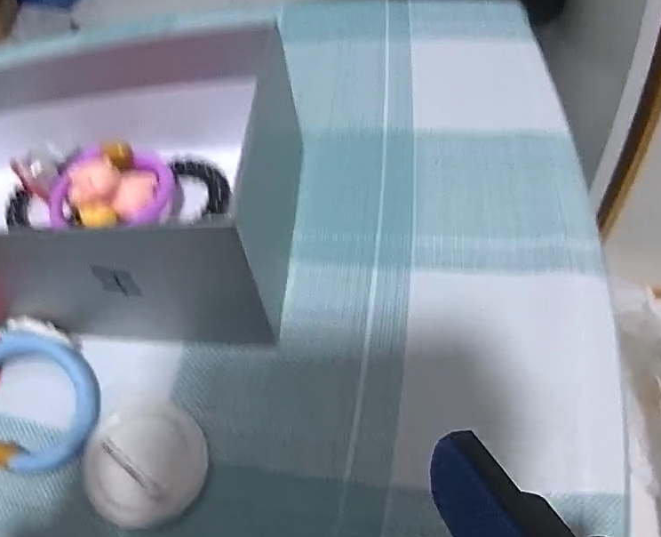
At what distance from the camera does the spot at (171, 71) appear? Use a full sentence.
The spot at (171, 71) sits 20.0 cm from the camera.
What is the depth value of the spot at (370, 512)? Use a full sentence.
The spot at (370, 512) sits 14.4 cm from the camera.
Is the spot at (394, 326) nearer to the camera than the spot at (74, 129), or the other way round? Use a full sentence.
Of the spot at (74, 129) and the spot at (394, 326), the camera is closer to the spot at (394, 326).
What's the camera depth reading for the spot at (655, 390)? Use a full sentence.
As far as I can tell, the spot at (655, 390) is 54.0 cm from the camera.
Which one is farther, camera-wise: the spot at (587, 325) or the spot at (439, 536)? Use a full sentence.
From the camera's viewpoint, the farther of the spot at (587, 325) and the spot at (439, 536) is the spot at (587, 325).
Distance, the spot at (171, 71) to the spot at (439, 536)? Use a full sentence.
The Euclidean distance from the spot at (171, 71) to the spot at (439, 536) measures 18.8 cm.
